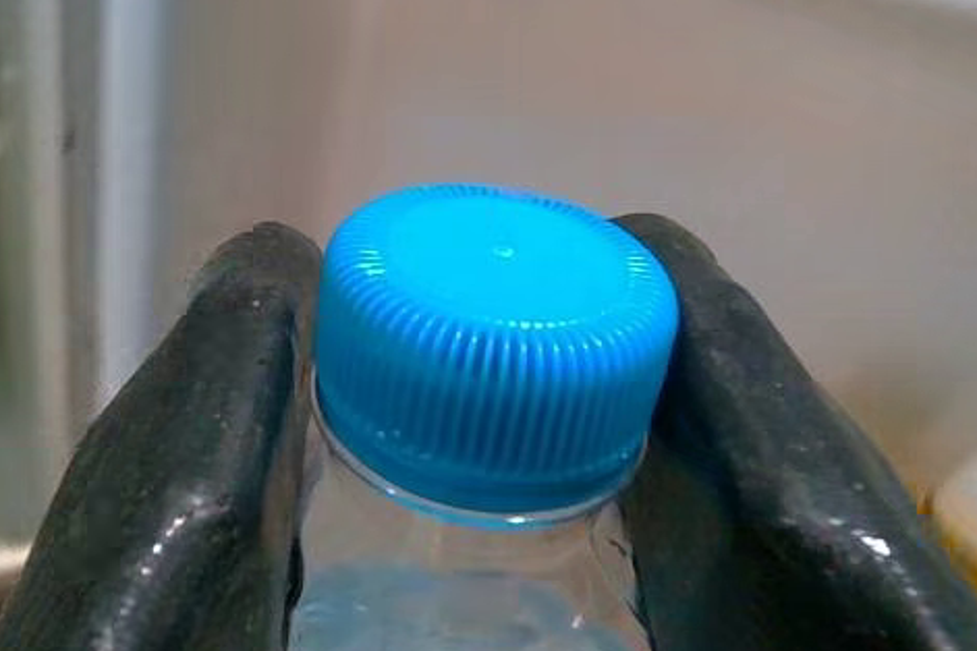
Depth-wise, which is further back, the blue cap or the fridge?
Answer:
The farther one is the fridge.
